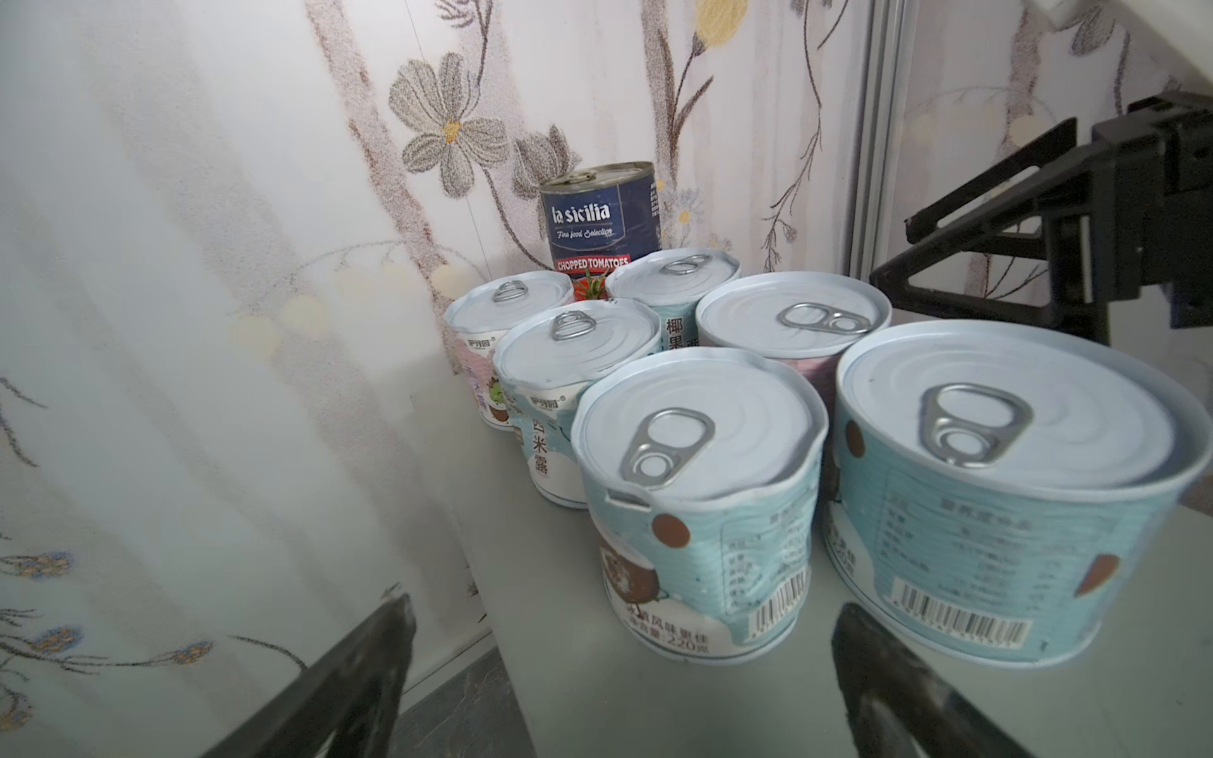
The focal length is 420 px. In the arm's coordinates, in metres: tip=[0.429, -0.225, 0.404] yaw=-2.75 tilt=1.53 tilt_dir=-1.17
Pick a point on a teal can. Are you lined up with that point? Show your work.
Teal can: pixel (1021, 451)
Where the gripper would land, going straight down: (645, 728)
Offset right in the image ≈ 0.096 m
Offset up in the image ≈ 0.019 m
Image right, in the arm's axes = (cos(yaw), sin(yaw)) = (cos(-2.75), sin(-2.75)) = (-0.924, -0.382)
Image up, in the arm's axes = (-sin(yaw), cos(yaw)) = (0.382, -0.924)
Move = offset right · image right + offset up · image up = 0.096 · (-0.924, -0.382) + 0.019 · (0.382, -0.924) = (-0.081, -0.054) m
New position = tip + move = (0.429, -0.225) + (-0.081, -0.054) = (0.348, -0.279) m
Length of the move = √((-0.081)² + (-0.054)²) = 0.097 m
Lined up (within 0.02 m)? 0.097 ≥ 0.02, so no
